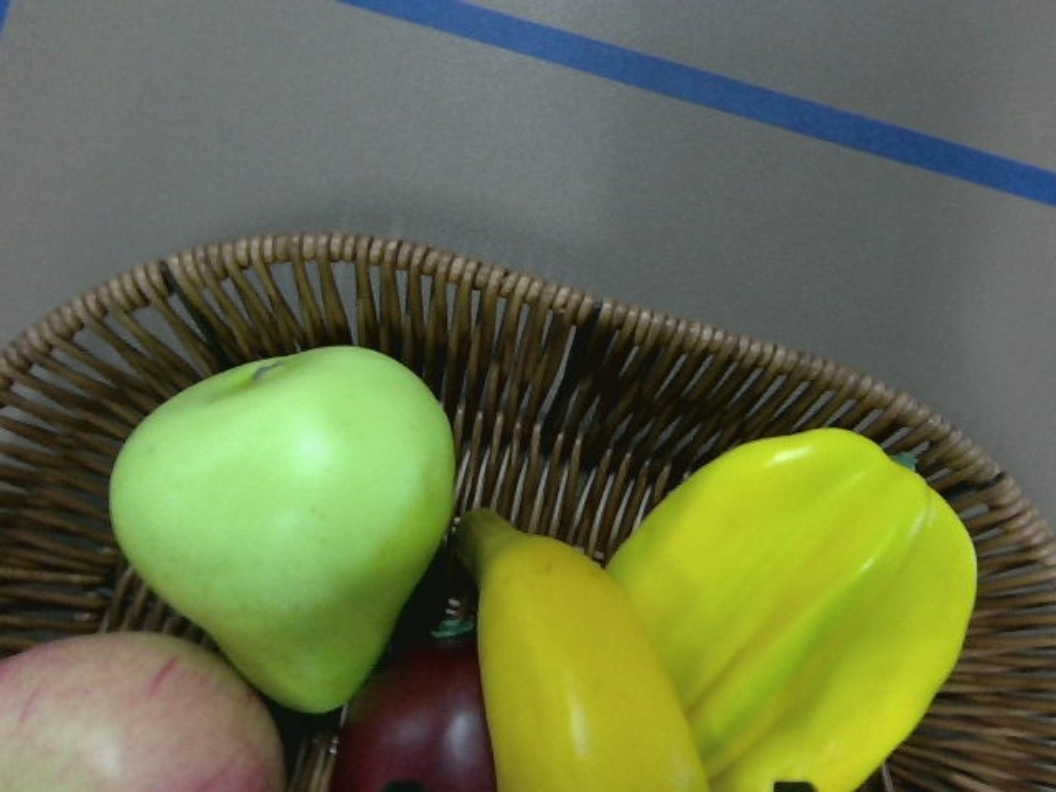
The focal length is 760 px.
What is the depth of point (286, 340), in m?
0.20
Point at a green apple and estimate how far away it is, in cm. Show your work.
Position in the image: (282, 497)
Edges: (190, 620), (416, 378)
Size in the image = √((416 - 190)² + (620 - 378)²) = 331 px
True size ≈ 7.1 cm
Distance = focal length · true size / size in the image = 760 · 7.1 / 331 = 16.3 cm
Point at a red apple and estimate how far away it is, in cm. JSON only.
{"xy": [116, 726], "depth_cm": 15.0}
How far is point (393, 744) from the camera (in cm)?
16.6
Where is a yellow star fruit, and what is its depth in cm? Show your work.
Position in the image: (809, 596)
Edges: (737, 447), (887, 758)
Size in the image = √((887 - 737)² + (758 - 447)²) = 345 px
True size ≈ 7.2 cm
Distance = focal length · true size / size in the image = 760 · 7.2 / 345 = 15.9 cm
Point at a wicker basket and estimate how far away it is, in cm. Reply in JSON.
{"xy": [545, 315], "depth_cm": 18.4}
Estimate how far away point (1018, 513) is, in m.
0.18
